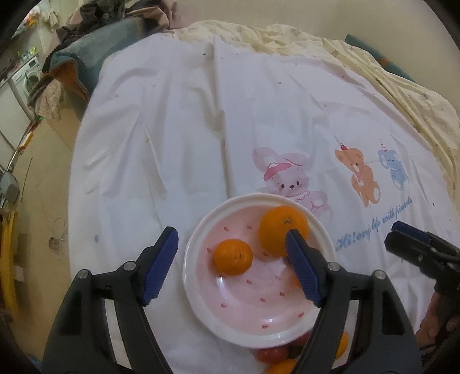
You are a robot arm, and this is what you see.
Prompt: In the real world, how wide is the small mandarin near (233,257), in metres? Just the number.
Response: 0.046

Prompt: Which one is deeper in the image, the small mandarin near (233,257) or the white sheet near (201,129)?
Response: white sheet

Prompt: Next, the distance between the white sheet near (201,129) and the small mandarin near (233,257). Answer in metres. Just the number.
Response: 0.209

